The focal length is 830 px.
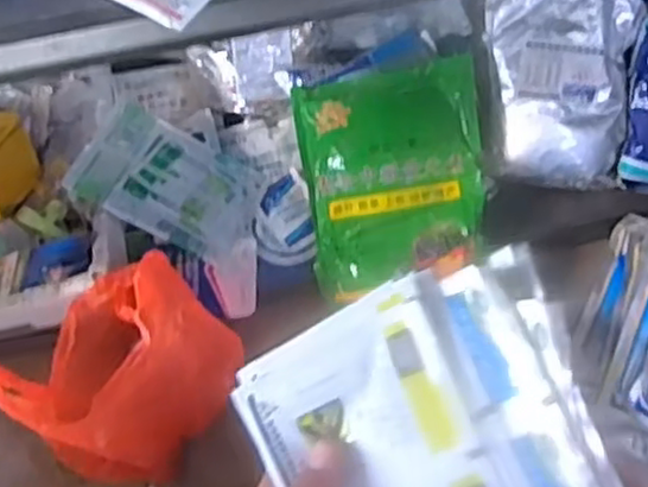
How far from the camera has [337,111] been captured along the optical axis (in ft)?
3.255

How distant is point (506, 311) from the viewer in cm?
43.8

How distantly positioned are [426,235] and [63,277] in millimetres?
415

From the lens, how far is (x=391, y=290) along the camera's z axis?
1.517 ft

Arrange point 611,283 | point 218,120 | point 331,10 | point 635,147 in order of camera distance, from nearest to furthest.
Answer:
point 331,10 < point 611,283 < point 635,147 < point 218,120

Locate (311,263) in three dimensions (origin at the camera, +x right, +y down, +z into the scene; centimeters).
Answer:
(-1.4, 2.4, 101.9)

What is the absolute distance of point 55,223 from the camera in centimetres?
98.0

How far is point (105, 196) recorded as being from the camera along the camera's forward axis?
3.246ft

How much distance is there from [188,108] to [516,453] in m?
0.827

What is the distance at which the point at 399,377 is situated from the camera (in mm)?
453

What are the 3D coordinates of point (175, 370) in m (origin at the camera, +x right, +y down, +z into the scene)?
(-0.154, 0.131, 0.883)

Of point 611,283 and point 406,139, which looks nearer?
point 611,283

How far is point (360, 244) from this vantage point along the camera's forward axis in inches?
38.83

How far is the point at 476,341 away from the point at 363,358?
0.064 metres

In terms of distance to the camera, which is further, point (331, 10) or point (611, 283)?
point (611, 283)

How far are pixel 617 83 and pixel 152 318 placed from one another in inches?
23.18

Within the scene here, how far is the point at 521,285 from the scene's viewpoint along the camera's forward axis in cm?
44.8

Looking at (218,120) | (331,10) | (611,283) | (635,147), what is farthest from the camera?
(218,120)

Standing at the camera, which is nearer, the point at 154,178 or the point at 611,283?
the point at 611,283

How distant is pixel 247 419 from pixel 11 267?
0.552m

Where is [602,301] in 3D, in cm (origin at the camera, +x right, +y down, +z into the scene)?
(29.8, 6.2, 87.0)

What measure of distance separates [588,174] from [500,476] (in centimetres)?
63.4

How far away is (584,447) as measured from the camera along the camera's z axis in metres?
0.408
